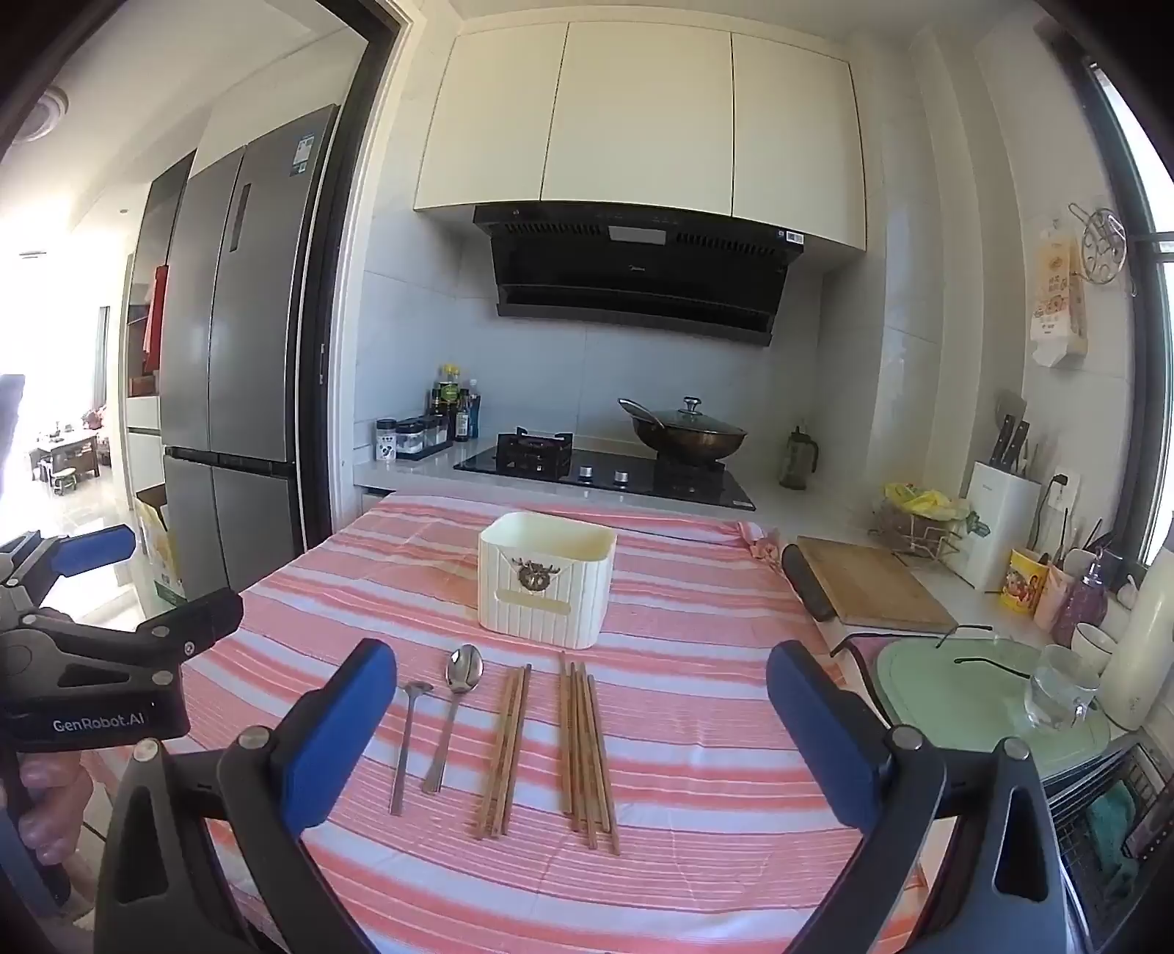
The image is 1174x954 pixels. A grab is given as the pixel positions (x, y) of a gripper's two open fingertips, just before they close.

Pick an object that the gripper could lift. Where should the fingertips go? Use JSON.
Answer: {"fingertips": [[441, 666], [491, 677]]}

